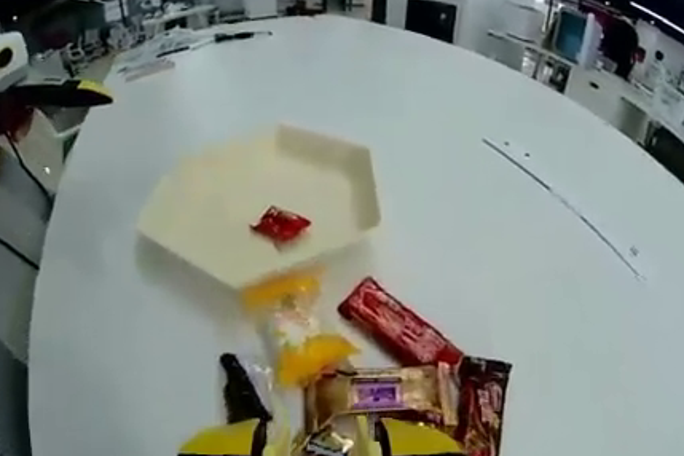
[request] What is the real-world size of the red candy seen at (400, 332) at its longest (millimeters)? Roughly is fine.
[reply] 72
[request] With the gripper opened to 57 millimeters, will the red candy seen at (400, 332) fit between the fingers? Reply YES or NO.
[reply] YES
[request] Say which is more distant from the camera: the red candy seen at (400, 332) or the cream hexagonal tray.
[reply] cream hexagonal tray
